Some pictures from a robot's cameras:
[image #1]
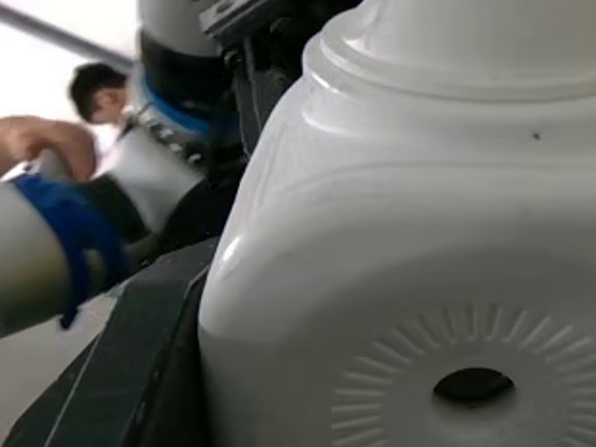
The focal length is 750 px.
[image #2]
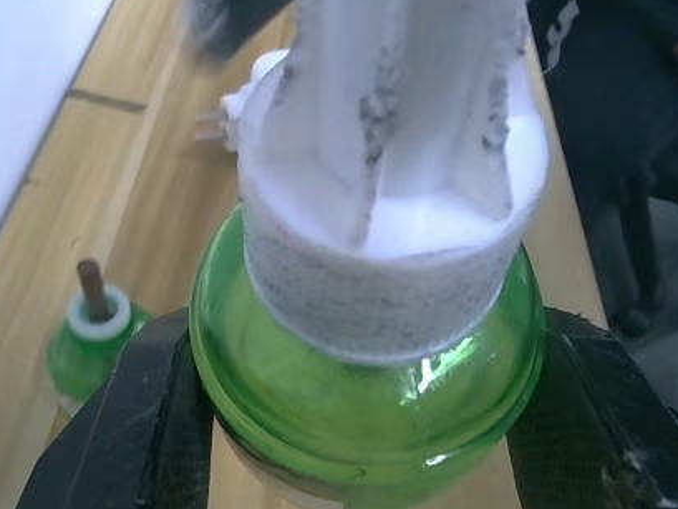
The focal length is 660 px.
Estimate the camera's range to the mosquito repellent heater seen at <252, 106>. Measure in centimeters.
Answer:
5.8
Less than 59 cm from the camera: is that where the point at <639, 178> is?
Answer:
no
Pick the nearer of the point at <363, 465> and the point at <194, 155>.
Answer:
point at <363, 465>
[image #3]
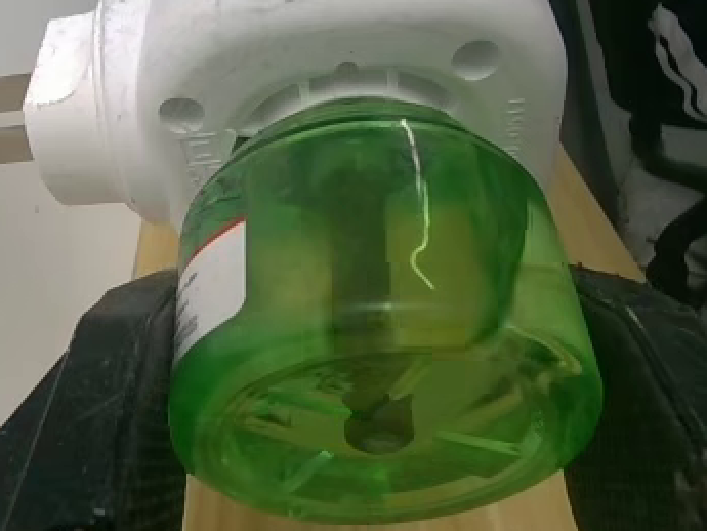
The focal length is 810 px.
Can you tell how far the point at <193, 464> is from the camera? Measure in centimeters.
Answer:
7.7
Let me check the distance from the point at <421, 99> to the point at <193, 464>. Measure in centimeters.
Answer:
4.4
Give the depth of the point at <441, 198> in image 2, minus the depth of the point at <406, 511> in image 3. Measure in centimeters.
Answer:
-3.2
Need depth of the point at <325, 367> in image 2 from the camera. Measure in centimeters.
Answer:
6.5
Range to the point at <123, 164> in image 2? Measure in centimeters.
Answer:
33.2
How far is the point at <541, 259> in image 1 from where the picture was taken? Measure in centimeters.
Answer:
6.5
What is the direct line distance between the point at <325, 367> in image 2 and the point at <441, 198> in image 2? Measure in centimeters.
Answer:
2.1
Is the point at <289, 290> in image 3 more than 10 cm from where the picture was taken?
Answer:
no
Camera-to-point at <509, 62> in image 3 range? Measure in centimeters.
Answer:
8.6
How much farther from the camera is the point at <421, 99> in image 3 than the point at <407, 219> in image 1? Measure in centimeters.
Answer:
2.1
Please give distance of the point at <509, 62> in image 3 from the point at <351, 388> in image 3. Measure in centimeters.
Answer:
3.9
